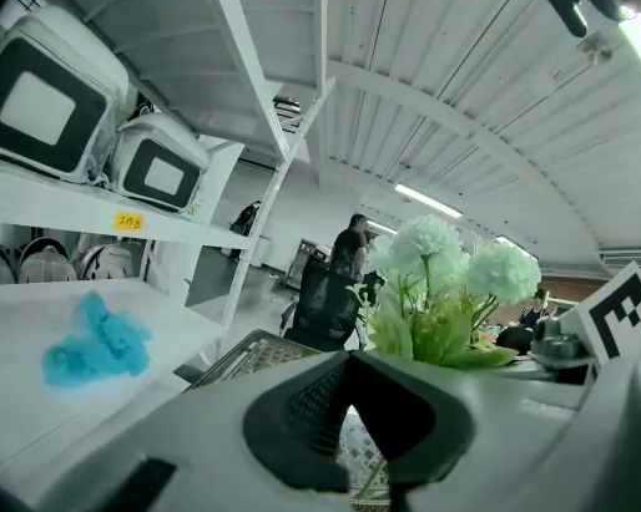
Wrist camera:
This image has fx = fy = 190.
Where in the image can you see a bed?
I can't see the bed here.
